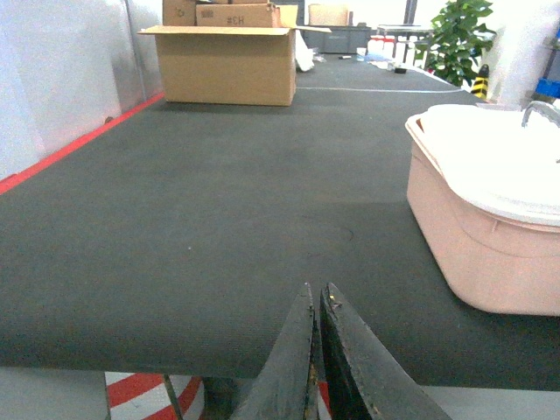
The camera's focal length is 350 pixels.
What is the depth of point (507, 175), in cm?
33.2
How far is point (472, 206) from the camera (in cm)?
34.6
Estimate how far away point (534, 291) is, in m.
0.36
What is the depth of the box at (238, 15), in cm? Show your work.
Actual size ≈ 28.2 cm
Endpoints: (196, 15), (279, 15)
Apparent size = 279 - 196 = 83 px
Depth = focal length × actual size / apparent size = 350 × 28.2 / 83 = 118.9 cm
